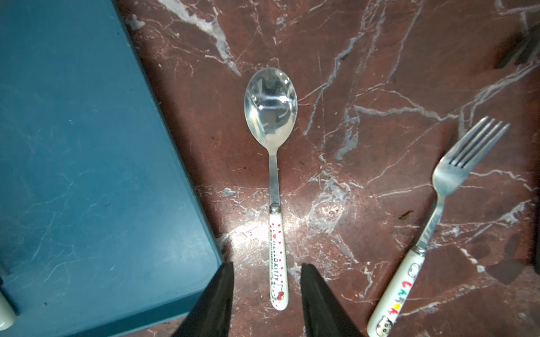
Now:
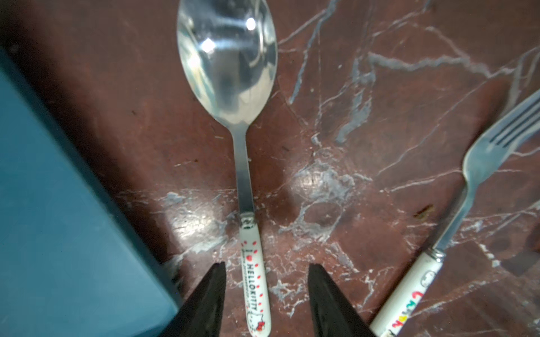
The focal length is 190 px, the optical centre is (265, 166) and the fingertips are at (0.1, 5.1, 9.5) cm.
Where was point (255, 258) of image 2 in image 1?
[278, 237]
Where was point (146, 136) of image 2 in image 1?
[217, 152]
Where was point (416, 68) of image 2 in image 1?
[386, 114]
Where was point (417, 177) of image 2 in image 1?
[397, 187]
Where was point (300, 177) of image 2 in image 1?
[311, 183]
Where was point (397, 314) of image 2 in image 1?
[391, 302]
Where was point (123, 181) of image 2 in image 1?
[199, 179]
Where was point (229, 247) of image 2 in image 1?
[260, 231]
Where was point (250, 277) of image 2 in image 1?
[274, 251]
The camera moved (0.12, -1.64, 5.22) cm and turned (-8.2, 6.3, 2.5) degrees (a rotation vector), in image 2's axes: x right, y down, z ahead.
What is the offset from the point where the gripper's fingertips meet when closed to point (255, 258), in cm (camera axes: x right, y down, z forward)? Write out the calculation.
Same point in image 1: (278, 237)
Lens distortion: small
Without the rotation = (278, 237) rotated by (8.2, -6.3, -2.5) degrees = (259, 207)
Shift in y = 207 − 258 = -51 px
Pixels from centre = 207 − 166 = 41 px
Depth = (focal length × move down − pixels from centre × move ahead) ÷ shift = (190 × (-1.64) − 41 × 5.22) ÷ (-51) = (-311.6 − 214.02) ÷ (-51) = -525.62 ÷ (-51) = 10.3 cm
Right of the camera ≈ -0.6 cm
Down from the camera ≈ 4.7 cm
From the fingertips = (right, down, depth) − fingertips = (-0.6, 4.7, 10.3) − (0.1, 5.1, 9.5) = (-0.7, -0.4, 0.8) cm
Between the fingers? maybe
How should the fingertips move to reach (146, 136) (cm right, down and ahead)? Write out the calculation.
Same point in image 1: (217, 152)
Lens distortion: small
Without the rotation = (217, 152) rotated by (8.2, -6.3, -2.5) degrees = (192, 126)
Shift in x = 192 − 146 = 46 px
Pixels from centre = 192 − 265 = -73 px
Depth = (focal length × move right − pixels from centre × move ahead) ÷ shift = (190 × 0.12 − (-73) × 5.22) ÷ 46 = (22.8 − (-381.06)) ÷ 46 = 403.86 ÷ 46 = 8.8 cm
Right of the camera = (x − centre x) × depth ÷ focal length = (146 − 265) × 8.8 ÷ 190 = -5.5 cm
Down from the camera = (y − centre y) × depth ÷ focal length = (136 − 166) × 8.8 ÷ 190 = -1.4 cm
From the fingertips = (right, down, depth) − fingertips = (-5.5, -1.4, 8.8) − (0.1, 5.1, 9.5) = (-5.6, -6.5, -0.7) cm
Between the fingers? no
